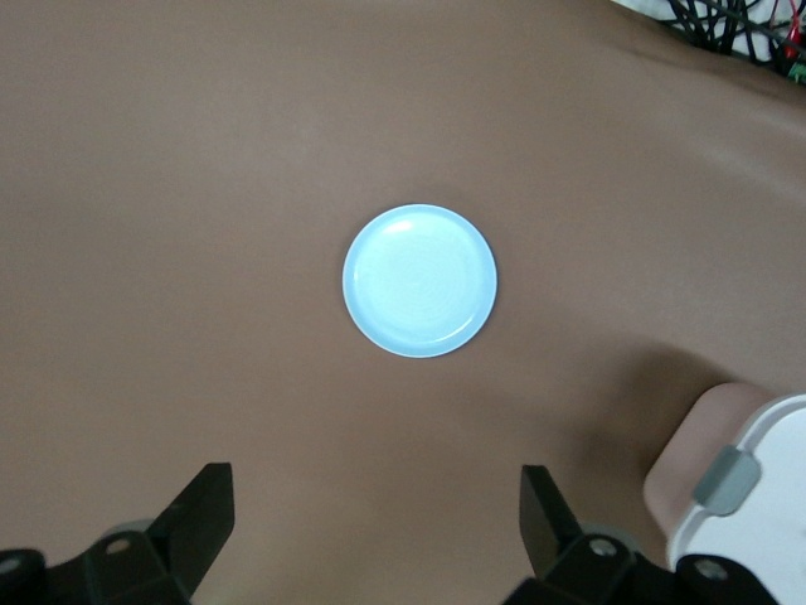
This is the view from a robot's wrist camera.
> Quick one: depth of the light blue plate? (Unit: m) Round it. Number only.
0.60
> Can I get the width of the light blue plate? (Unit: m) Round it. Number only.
0.19
